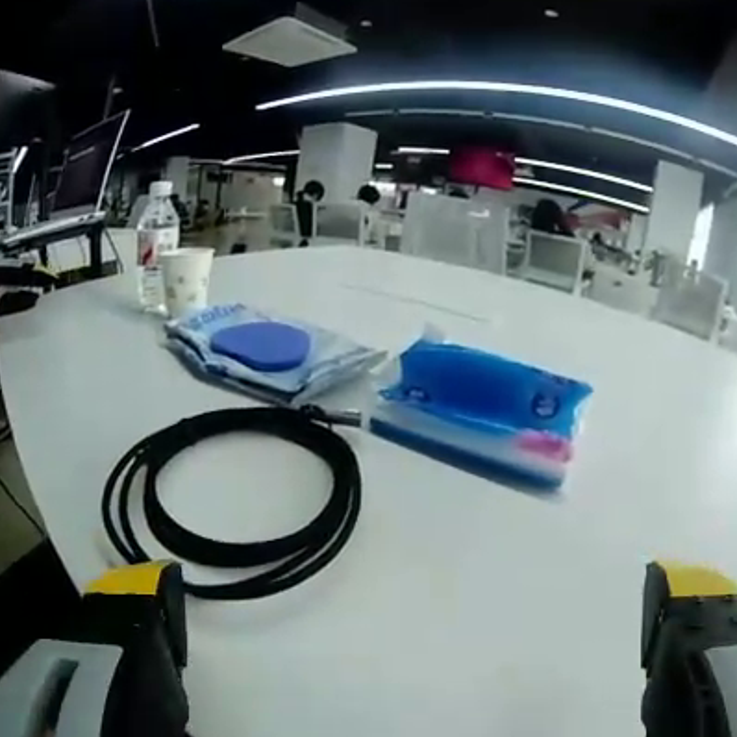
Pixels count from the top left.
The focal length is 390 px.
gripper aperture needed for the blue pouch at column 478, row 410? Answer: 3.0 inches
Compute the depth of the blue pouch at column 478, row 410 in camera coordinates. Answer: 10.0 inches
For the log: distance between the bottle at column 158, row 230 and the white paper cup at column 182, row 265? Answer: 3.3 inches
